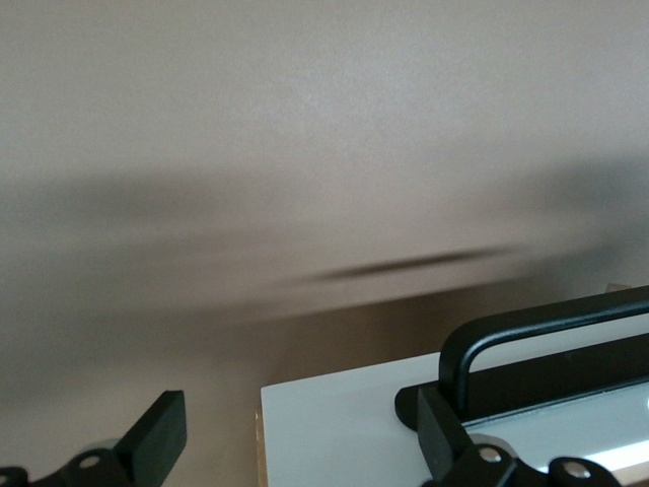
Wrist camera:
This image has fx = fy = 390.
Question: How far is the handle seen at column 527, row 331 from me, looking through this camera? In millimeters, please.
Answer: 163 millimetres

Question: Camera distance of the spot at column 136, row 139? In millimeters, please.
Answer: 247 millimetres

Question: Please report the distance between the lens and the spot at column 104, row 235. In millimeters, please.
Answer: 257 millimetres

Question: which one closer to camera, the spot at column 491, row 301 or the spot at column 258, row 266?
Answer: the spot at column 258, row 266

Question: From where the camera sits, does the spot at column 42, row 355 lie nearer than the spot at column 575, row 145? Reply YES or NO.
Answer: YES

Question: So how far is the spot at column 263, row 340 from the handle seen at column 527, row 331? In millimeters, please.
Answer: 196 millimetres

